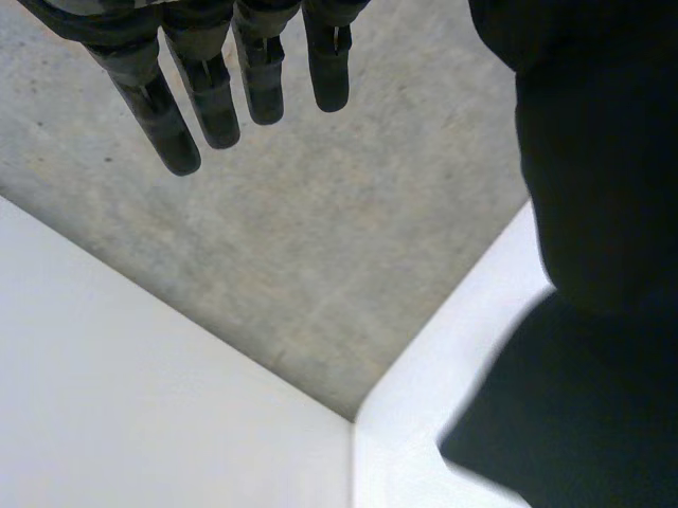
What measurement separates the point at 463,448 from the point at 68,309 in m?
0.43

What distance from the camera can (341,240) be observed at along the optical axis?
1.804 ft

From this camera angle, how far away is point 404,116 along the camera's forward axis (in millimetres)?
507

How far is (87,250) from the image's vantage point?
0.57 metres

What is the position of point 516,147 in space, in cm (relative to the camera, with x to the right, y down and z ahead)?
(21.8, -13.6, 51.1)

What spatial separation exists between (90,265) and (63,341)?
0.16m

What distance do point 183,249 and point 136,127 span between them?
16.5 centimetres

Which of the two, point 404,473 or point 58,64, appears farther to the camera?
point 58,64

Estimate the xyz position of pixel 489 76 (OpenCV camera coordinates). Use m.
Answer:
(0.178, -0.216, 0.492)

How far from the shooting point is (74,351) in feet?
1.36

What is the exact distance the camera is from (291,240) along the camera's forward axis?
1.813 feet

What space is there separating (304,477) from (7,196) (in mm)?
528

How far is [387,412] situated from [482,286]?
194 millimetres

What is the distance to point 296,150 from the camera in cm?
52.2

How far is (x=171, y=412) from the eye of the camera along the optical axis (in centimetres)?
42.2

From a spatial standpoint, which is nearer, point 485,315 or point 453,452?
point 453,452

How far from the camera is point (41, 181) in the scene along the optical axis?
54.4 cm

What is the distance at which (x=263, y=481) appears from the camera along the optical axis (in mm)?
414

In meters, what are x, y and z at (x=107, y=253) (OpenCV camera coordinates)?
(-0.318, -0.006, 0.566)

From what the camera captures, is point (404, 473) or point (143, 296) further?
point (143, 296)

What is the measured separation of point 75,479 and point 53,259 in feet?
0.99
